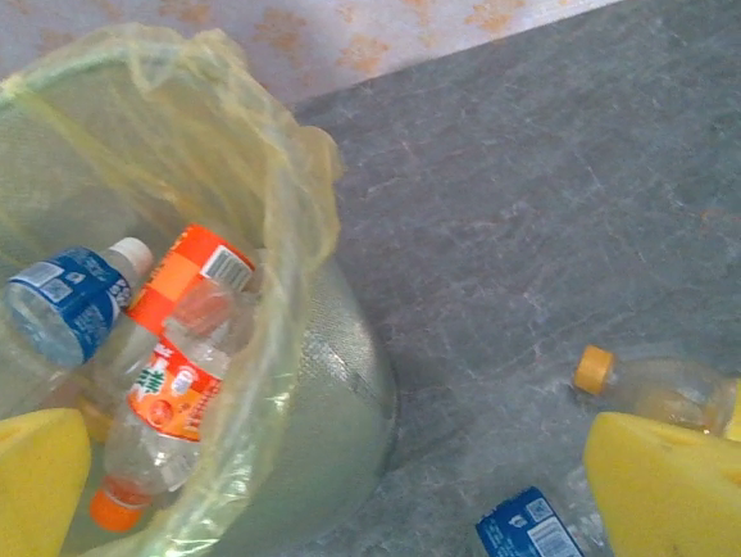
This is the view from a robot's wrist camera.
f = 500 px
1. If the gripper swept sideways toward the orange-label bottle at (172, 392), which of its sides, right or left, would the gripper reach first, as seen from the camera?
Right
2. If the photo were rotated 360 degrees, which side would the bin at (141, 131) end up on, left or right?
Left
3. Which side of the bin at (141, 131) do I nudge, left or right, so it ends up farther from the middle of the image?
Right
